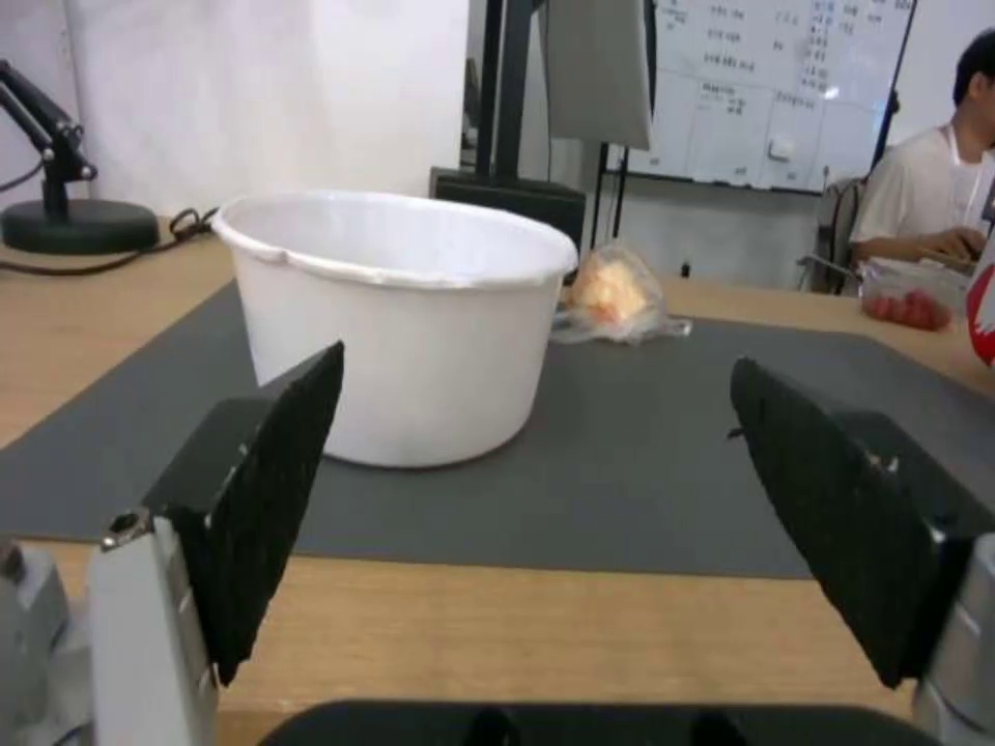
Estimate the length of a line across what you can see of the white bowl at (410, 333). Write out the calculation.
Physical span: about 17.4 cm
Edges: (244, 312), (544, 350)
Span in pixels = sqrt((544 - 244)^2 + (350 - 312)^2) = 302 px
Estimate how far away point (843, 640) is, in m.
0.224
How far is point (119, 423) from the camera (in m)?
0.292
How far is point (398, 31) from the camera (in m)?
0.720
